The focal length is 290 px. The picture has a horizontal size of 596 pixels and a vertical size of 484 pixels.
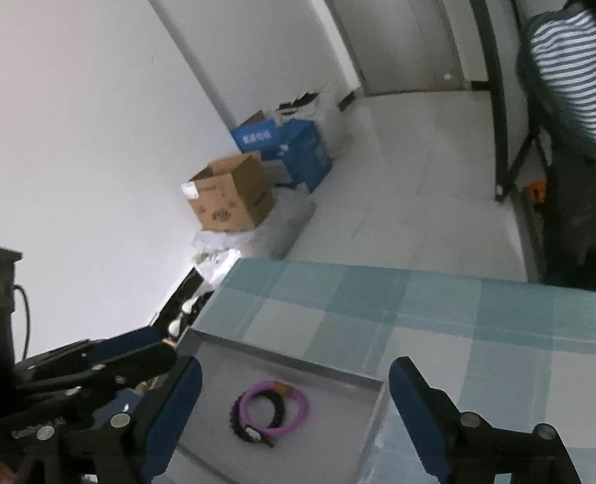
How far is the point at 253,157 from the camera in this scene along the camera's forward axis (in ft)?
3.194

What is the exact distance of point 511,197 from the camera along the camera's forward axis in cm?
80.1

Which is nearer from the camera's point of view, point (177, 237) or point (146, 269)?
point (146, 269)

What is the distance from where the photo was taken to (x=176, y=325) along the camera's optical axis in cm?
93.2

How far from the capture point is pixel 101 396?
10.3 centimetres

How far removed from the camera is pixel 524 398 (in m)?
0.137

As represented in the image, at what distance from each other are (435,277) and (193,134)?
1096 mm

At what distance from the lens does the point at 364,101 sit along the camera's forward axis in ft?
6.862

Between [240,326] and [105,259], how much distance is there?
798 millimetres

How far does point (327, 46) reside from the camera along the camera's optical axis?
1.860m

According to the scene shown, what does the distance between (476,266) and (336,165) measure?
2.922 ft

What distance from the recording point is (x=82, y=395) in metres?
0.090

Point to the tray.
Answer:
(289, 367)

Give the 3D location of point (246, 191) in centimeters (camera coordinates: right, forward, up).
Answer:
(-16.8, 94.7, 17.0)

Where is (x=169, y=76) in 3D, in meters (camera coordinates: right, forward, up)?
(-0.497, 0.939, 0.678)

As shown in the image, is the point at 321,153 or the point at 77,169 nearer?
the point at 77,169

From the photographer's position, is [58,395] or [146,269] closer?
[58,395]

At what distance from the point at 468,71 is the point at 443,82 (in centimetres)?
23.1
